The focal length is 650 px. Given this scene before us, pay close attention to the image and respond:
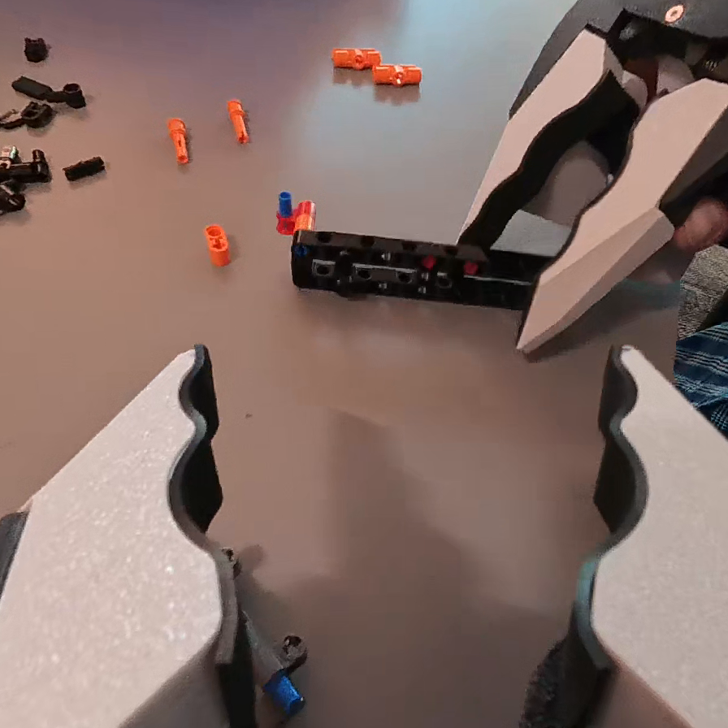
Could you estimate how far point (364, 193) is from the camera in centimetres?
30.5

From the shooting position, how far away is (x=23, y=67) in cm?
34.1

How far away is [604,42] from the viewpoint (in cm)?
23.5

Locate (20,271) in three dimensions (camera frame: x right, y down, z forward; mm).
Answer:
(-128, -33, 262)

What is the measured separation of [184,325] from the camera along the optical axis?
9.90 inches

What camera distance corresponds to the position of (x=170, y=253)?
10.77 inches

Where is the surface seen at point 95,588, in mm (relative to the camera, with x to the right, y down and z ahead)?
(-31, 27, 77)

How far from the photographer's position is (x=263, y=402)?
0.233m

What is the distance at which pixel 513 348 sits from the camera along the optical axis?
256 mm

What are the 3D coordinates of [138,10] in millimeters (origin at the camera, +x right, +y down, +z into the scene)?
(-119, -188, 382)

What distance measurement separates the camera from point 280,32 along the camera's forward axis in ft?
1.253

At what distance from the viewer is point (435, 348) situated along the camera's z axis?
0.828 ft
